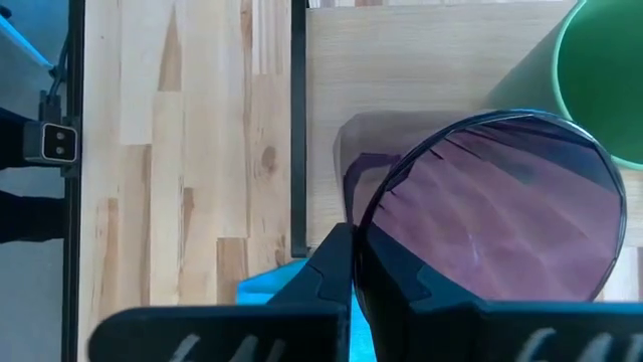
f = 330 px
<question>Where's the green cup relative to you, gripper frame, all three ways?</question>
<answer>Travel 15.0 cm right, 4.4 cm up and 12.4 cm forward.</answer>
